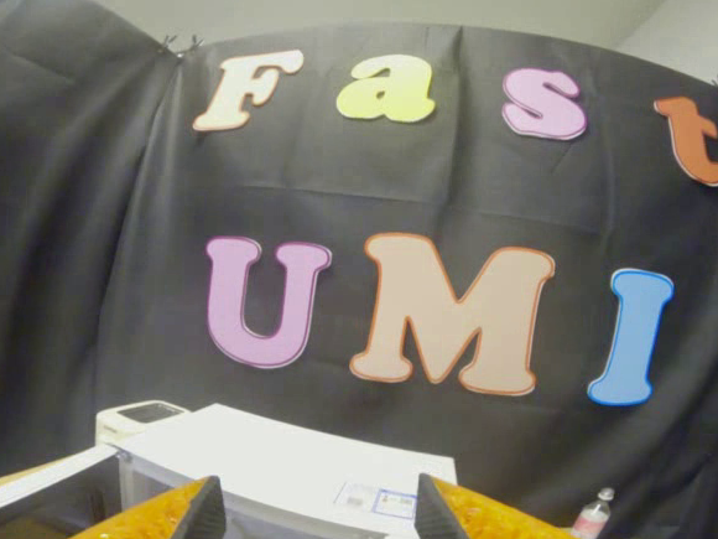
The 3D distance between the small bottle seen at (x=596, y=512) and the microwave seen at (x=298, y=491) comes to 582mm.
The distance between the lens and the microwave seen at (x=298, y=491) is 371mm.
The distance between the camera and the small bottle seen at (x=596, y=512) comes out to 510mm.
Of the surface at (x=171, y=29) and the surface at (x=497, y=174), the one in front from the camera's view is the surface at (x=497, y=174).
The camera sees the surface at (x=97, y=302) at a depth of 859mm.
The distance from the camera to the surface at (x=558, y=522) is 645mm.
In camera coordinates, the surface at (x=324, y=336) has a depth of 795mm.
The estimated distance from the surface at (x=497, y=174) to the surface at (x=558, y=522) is 887mm.
